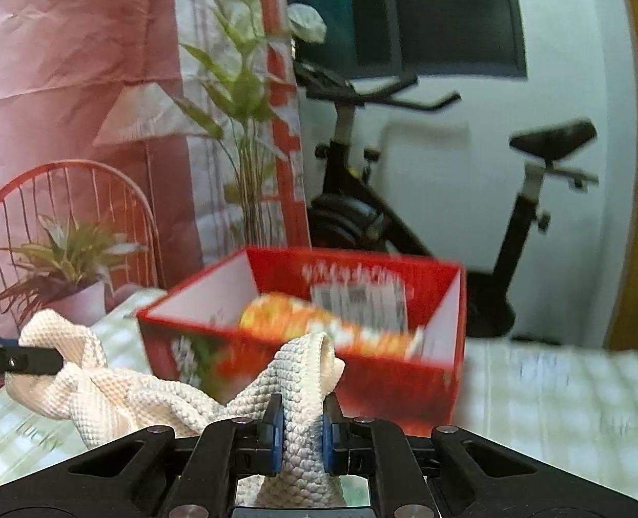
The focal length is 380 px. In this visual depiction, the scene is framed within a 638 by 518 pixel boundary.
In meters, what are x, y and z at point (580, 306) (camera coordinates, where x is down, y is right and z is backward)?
(0.131, 0.901, -1.087)

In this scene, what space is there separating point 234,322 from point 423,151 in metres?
1.038

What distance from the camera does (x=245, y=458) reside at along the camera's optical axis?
84 mm

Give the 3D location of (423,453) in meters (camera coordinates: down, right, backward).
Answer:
(0.046, 0.026, -0.081)

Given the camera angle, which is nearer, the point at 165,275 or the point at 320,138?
the point at 165,275

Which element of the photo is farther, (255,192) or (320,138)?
(320,138)

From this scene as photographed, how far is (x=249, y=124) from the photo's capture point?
0.934 metres

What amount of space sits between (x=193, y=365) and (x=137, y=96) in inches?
23.69

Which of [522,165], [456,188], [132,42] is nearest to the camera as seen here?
[132,42]

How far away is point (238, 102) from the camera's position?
89.0 centimetres

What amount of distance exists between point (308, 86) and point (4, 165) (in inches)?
32.95

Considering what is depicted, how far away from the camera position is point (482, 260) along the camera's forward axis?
126.0cm

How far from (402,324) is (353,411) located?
0.721 ft

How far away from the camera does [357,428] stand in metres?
0.094

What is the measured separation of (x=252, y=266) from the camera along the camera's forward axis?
1.797 ft

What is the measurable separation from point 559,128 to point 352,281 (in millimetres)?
664

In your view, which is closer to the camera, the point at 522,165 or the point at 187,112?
the point at 187,112

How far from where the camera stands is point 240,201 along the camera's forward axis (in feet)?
3.125

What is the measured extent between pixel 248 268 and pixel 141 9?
24.44 inches

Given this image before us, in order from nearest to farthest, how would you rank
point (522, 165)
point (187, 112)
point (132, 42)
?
point (132, 42), point (187, 112), point (522, 165)

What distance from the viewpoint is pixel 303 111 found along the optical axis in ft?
4.173

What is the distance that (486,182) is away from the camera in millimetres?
1190

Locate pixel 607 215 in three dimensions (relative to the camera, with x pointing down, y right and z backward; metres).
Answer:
(-0.163, 0.849, -0.891)
